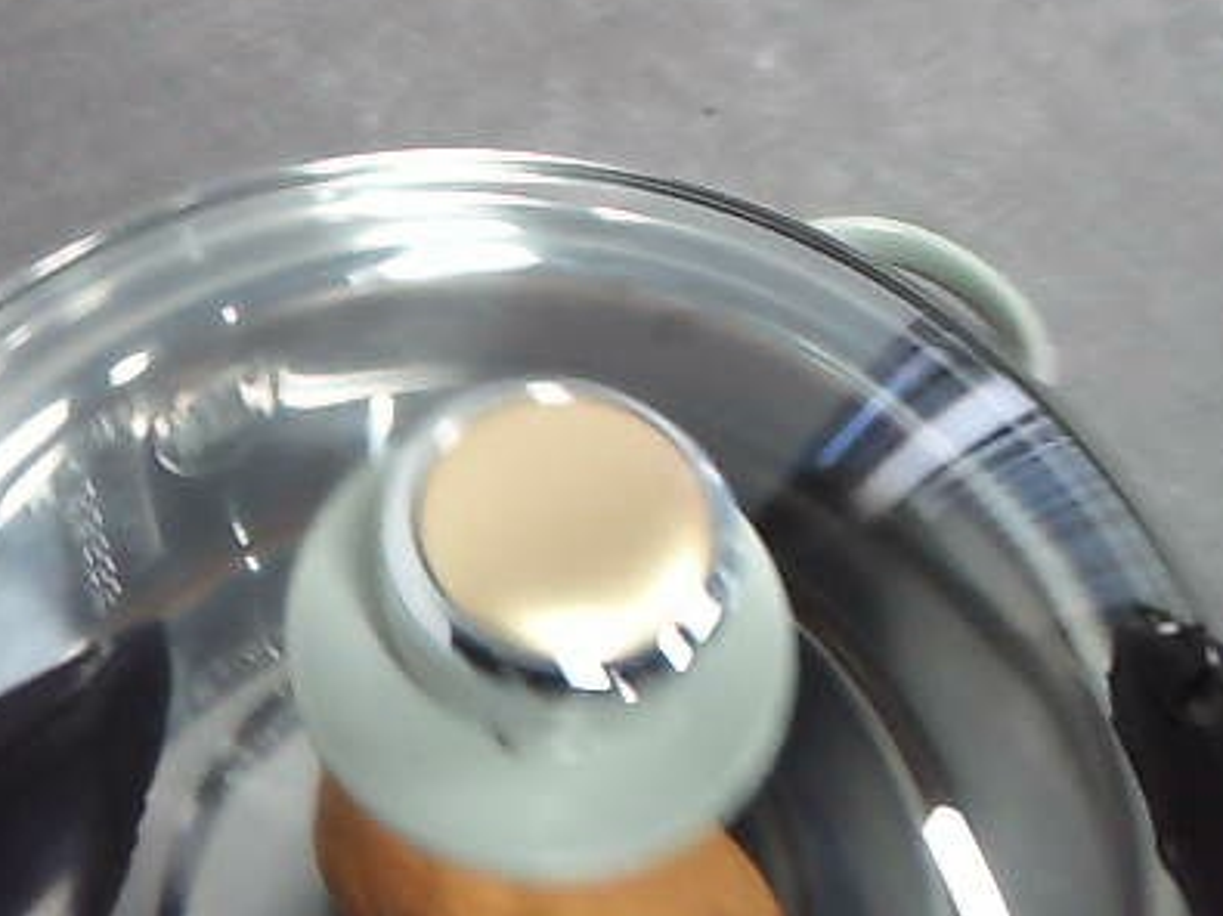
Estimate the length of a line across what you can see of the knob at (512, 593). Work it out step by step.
True span ≈ 6.5 cm
Edge pixels: (426, 419), (647, 862)
Apparent span = √((647 − 426)² + (862 − 419)²) = 495 px
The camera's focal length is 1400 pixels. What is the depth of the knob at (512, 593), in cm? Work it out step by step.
Distance = focal length × true span ÷ apparent span = 1400 × 6.5 ÷ 495 = 18.4 cm
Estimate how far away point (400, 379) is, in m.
0.289
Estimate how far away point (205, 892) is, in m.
0.290
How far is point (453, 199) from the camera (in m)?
0.297
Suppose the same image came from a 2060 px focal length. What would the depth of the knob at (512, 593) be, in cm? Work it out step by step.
Distance = focal length × true span ÷ apparent span = 2060 × 6.5 ÷ 495 = 27.1 cm
